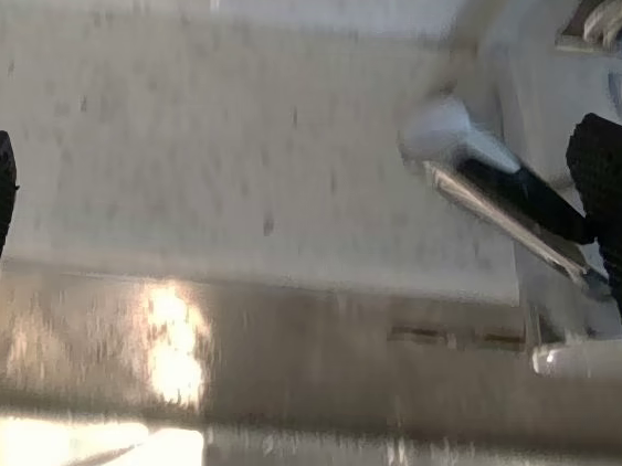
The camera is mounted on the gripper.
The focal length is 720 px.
- How far is point (x=115, y=95) from where the picture was taken? (Unit: cm) Just the number.
= 23.1
- Taking depth into account, what's the distance between point (x=188, y=242) and point (x=419, y=86)? (Unit: cm) Just the number.
= 9.5
- Please tell me the depth of point (x=293, y=73) as seen from the camera. (Unit: cm) Just the number.
= 24.2
